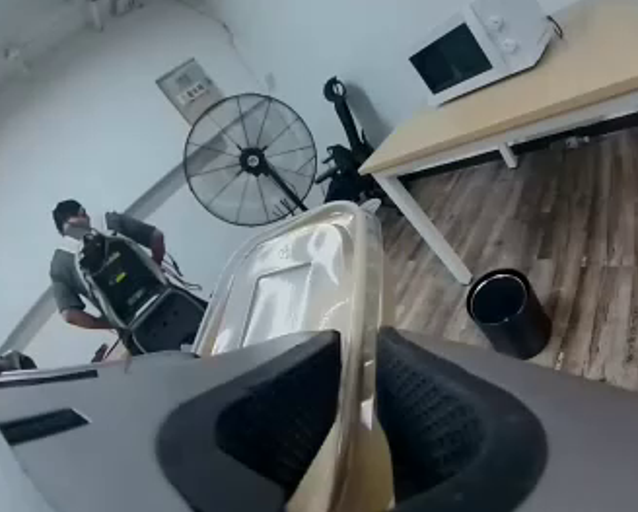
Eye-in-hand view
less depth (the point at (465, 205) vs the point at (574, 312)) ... The point at (574, 312).
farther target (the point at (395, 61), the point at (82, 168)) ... The point at (82, 168).
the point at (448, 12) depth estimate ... 1.22 metres.
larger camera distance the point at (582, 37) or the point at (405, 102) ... The point at (405, 102).
